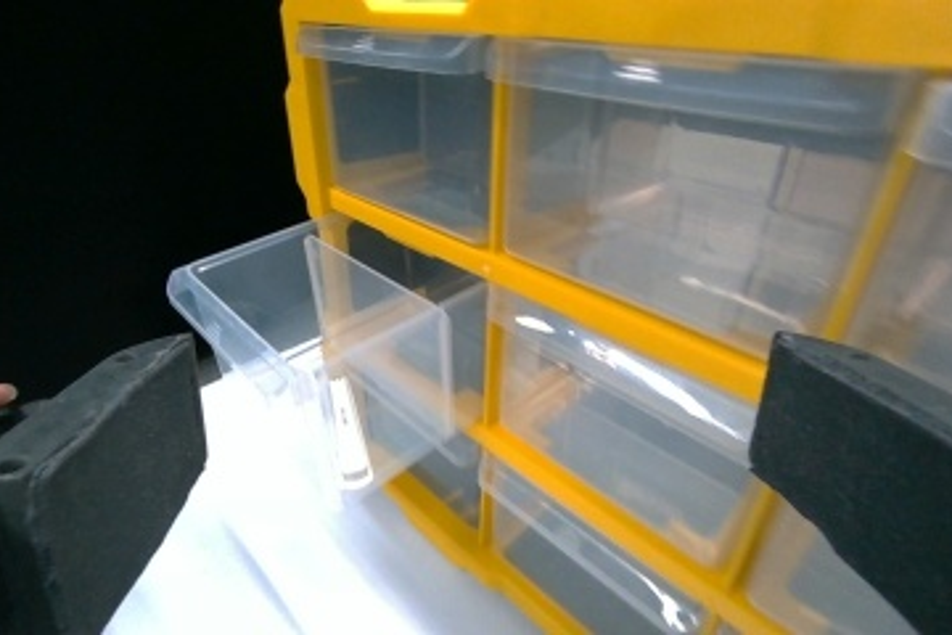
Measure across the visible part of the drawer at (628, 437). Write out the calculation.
Actual span ≈ 10.6 cm
Opposite edges: (505, 378), (744, 492)
Span in the image = √((744 − 505)² + (492 − 378)²) = 265 px
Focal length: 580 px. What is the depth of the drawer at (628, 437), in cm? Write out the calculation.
Distance = focal length × actual span / span in the image = 580 × 10.6 / 265 = 23.2 cm
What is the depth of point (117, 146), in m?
0.691
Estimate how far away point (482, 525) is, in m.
0.322
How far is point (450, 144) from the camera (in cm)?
24.3
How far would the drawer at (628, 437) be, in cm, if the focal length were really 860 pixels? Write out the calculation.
Distance = focal length × actual span / span in the image = 860 × 10.6 / 265 = 34.4 cm
